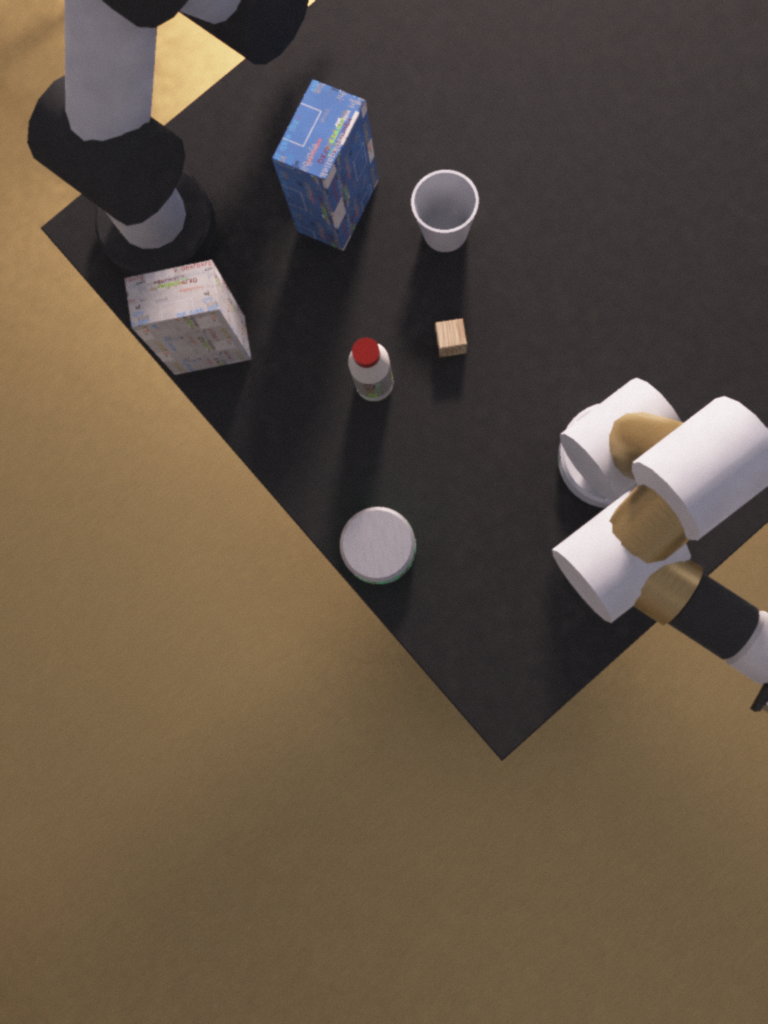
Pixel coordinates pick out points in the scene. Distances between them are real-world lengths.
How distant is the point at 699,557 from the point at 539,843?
38.76 inches

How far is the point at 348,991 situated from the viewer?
1884mm

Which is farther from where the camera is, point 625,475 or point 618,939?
point 618,939

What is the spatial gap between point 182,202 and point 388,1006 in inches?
59.03

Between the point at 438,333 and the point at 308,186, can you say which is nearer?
the point at 308,186

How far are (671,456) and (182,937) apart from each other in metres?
1.519

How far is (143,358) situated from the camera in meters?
2.126

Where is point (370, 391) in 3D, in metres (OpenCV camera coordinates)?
(-0.015, -0.138, 1.133)

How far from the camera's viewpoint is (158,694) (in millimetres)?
2004

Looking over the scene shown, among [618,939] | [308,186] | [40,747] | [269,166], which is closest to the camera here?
[308,186]

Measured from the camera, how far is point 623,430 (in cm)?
98.6

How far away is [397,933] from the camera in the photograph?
6.219 ft

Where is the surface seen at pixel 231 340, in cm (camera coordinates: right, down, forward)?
(-17.3, -19.4, 112.1)

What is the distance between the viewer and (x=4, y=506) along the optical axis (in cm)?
209.3

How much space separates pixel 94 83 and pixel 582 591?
0.676m

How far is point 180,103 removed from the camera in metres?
2.221

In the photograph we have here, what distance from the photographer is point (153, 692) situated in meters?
2.005
